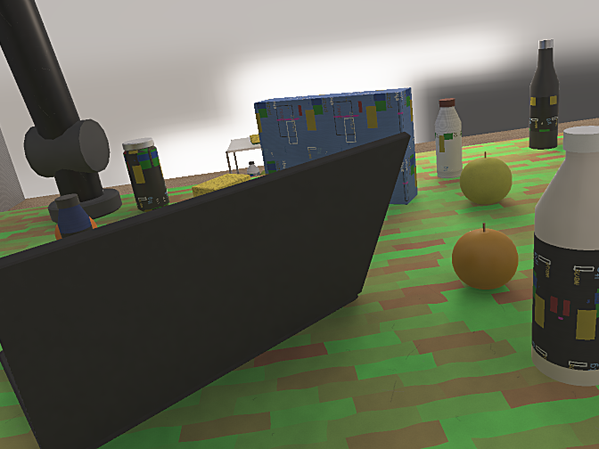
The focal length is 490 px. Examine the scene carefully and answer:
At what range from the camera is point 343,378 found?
1.416 feet

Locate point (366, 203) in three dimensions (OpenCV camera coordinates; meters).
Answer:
(0.062, -0.019, 0.450)

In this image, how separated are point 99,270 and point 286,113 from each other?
65.7cm

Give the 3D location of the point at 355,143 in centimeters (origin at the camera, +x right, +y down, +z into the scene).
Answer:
(9.8, -14.2, 85.4)

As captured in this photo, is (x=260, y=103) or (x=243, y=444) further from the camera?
(x=260, y=103)

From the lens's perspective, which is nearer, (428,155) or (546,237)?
(546,237)

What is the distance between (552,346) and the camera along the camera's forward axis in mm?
379

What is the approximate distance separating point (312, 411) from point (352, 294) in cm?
17.2

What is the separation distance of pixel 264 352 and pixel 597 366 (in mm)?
292

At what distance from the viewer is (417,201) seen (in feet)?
2.80

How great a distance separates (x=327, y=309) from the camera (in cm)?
52.7

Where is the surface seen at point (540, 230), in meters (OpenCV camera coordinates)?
(0.183, 0.004, 0.362)

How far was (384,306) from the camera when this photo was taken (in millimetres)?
535

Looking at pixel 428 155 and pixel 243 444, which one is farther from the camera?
pixel 428 155

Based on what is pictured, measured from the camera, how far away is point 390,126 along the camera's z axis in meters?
0.81

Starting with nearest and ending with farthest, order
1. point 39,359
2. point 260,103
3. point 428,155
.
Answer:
point 39,359 → point 260,103 → point 428,155

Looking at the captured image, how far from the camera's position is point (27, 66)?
0.93 metres

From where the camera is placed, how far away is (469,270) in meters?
0.51

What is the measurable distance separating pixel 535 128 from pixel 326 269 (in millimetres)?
816

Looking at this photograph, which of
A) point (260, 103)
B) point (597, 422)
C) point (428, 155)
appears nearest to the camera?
point (597, 422)

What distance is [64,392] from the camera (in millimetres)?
336

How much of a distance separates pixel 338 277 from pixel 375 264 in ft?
0.50

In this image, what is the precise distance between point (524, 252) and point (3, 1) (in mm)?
944
